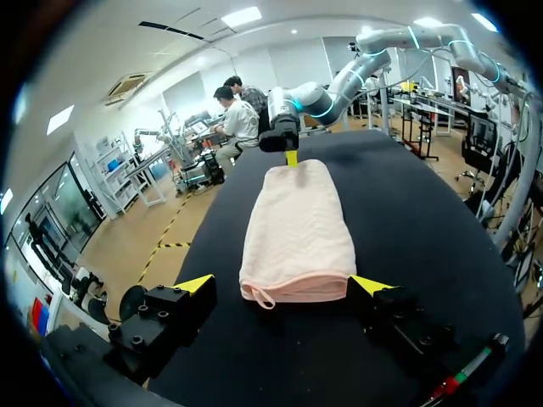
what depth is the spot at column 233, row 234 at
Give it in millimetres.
386 mm or so.
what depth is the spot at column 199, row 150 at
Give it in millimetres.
2800 mm or so.
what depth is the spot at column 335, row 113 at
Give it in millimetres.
515 mm or so.
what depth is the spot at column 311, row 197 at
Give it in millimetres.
369 mm or so.
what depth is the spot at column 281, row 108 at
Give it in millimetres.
483 mm or so.
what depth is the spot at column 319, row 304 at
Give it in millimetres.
224 mm or so.
